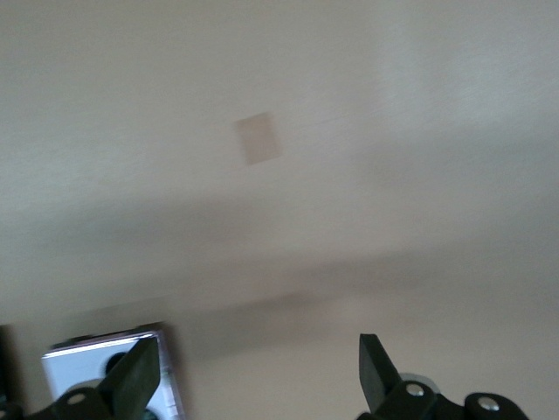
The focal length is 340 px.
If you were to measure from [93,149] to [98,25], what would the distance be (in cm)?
7.6

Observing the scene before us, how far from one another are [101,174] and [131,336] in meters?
0.110

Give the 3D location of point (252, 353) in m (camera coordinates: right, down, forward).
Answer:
(-0.021, 0.100, 0.240)

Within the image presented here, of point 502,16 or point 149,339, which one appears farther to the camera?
point 502,16

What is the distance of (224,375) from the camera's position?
0.793 feet

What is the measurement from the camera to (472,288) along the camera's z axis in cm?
23.8

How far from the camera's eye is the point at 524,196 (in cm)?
23.0

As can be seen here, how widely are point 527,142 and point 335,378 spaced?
0.210 metres

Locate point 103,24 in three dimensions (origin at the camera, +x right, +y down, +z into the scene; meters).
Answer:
(-0.110, -0.117, 0.207)

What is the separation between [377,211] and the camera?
0.229m

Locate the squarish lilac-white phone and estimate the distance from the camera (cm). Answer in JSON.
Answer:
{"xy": [77, 368], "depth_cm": 22.4}

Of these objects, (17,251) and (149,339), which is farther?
(17,251)

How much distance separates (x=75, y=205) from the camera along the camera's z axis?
0.731 ft

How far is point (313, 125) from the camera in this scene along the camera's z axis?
0.722 ft

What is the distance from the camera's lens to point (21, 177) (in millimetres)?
219

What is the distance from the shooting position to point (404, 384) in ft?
0.352

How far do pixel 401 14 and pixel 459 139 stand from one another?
8.8cm

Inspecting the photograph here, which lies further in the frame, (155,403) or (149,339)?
(155,403)
